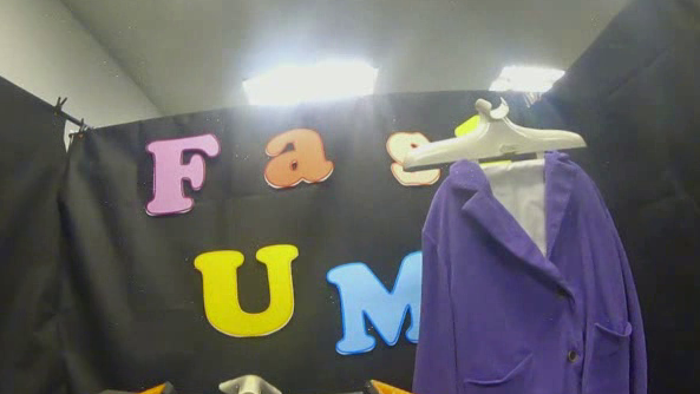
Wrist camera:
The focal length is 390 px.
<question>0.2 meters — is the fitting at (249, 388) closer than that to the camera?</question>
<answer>No</answer>
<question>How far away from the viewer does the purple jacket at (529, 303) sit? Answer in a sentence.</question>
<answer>The range from the camera to the purple jacket at (529, 303) is 0.55 meters.</answer>
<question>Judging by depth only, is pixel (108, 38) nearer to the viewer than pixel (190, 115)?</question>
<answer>No</answer>
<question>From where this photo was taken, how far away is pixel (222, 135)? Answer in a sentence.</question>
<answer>In this image, the depth of pixel (222, 135) is roughly 1.29 meters.</answer>
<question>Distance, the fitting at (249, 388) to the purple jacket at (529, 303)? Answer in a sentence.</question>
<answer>A straight line from the fitting at (249, 388) to the purple jacket at (529, 303) would be 0.45 meters long.</answer>
